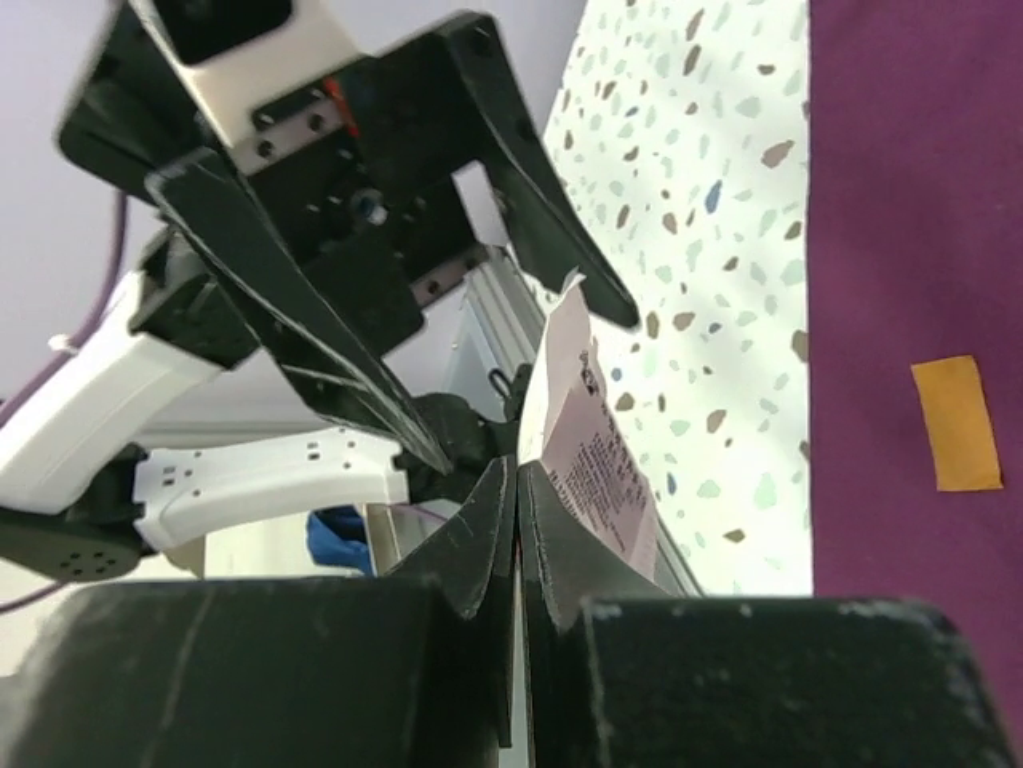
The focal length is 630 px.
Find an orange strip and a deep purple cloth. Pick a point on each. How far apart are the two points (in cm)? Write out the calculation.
Orange strip: at (956, 420), depth ≈ 26.5 cm
Deep purple cloth: at (915, 236), depth ≈ 28.2 cm
Offset across the image ≈ 8.3 cm
Depth offset = 28.2 - 26.5 = 1.7 cm
Distance = sqrt(offset across the image^2 + depth offset^2) = sqrt(8.3^2 + 1.7^2) = 8.5 cm
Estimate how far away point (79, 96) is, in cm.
23.1
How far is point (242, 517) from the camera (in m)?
0.476
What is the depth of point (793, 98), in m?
0.349
